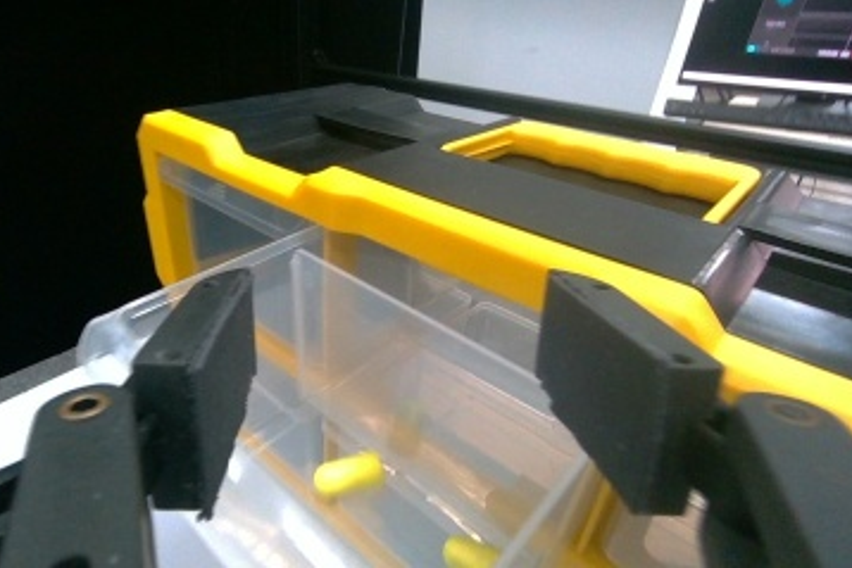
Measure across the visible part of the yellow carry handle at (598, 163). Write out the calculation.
Real size ≈ 11.1 cm
Endpoints: (475, 135), (746, 198)
Apparent size = sqrt((746 - 475)^2 + (198 - 135)^2) = 278 px
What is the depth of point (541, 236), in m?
0.152
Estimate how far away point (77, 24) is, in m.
0.995
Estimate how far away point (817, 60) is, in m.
1.206
